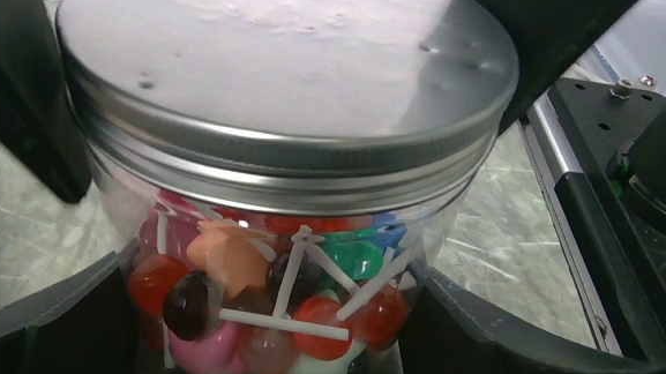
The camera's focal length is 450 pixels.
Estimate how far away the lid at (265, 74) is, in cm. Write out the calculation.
Real span ~ 6.7 cm
Endpoints: (66, 59), (511, 93)
Span in pixels = sqrt((511 - 66)**2 + (93 - 59)**2) = 446 px
Distance from the camera = focal length * real span / span in pixels = 450 * 6.7 / 446 = 6.8 cm
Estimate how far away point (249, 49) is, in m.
0.070
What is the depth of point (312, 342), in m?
0.094
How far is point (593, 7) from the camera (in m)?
0.074
